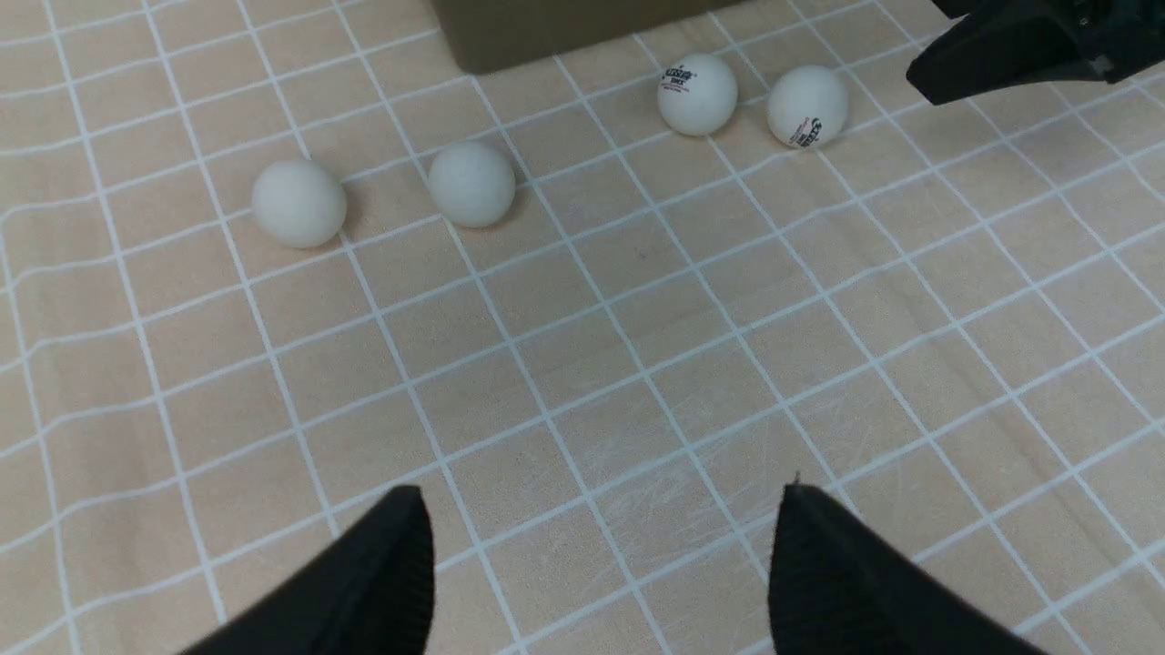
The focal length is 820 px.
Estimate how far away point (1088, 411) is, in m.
0.360
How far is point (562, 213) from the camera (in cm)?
39.7
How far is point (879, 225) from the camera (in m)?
0.402
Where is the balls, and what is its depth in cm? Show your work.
Pixel: (470, 183)
Endpoints: (428, 177), (515, 192)
Span in pixels = √((515 - 428)² + (192 - 177)²) = 88 px
True span ≈ 4.0 cm
Depth = focal length × true span / span in pixels = 820 × 4.0 / 88 = 37.3 cm
